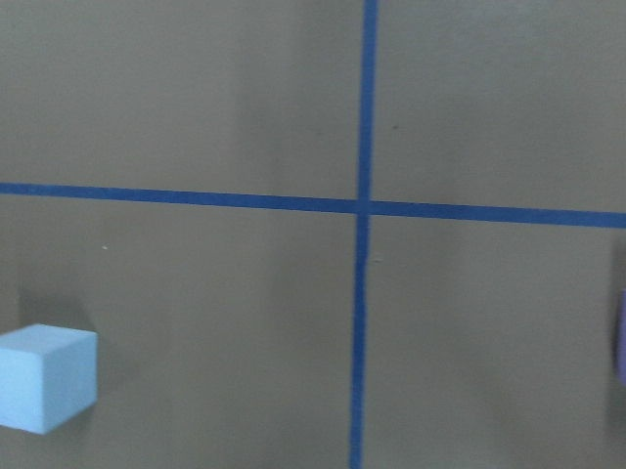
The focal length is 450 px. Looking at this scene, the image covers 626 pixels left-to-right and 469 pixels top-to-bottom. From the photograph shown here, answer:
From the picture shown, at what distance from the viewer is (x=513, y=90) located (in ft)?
0.972

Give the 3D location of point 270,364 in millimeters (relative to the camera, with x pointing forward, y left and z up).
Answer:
(349, 33, -102)

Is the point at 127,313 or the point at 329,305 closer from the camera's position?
the point at 329,305

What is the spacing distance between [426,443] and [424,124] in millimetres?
227

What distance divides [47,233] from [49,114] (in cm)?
10.1

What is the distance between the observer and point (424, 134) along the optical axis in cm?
31.1

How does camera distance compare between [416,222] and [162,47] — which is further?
[162,47]

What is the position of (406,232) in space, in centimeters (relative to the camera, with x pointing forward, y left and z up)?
(31.8, -6.6, 0.1)

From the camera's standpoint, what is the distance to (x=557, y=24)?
0.288 m

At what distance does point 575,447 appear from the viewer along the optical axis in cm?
29.9

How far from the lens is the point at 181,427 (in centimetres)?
37.1

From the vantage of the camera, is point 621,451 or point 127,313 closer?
point 621,451

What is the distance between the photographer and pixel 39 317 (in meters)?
0.399

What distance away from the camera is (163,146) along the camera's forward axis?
1.175ft

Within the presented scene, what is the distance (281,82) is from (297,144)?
47 mm

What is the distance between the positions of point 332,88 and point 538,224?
169mm

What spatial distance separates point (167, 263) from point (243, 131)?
12.2 cm

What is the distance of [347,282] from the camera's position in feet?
1.085

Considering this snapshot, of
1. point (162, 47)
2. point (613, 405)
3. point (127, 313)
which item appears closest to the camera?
point (613, 405)

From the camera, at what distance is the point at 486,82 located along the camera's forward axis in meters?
0.300

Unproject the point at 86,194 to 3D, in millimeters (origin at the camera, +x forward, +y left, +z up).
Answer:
(378, 190, 32)

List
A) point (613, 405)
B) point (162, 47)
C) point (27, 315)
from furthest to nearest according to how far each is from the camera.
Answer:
point (27, 315) → point (162, 47) → point (613, 405)

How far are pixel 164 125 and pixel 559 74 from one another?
285 millimetres
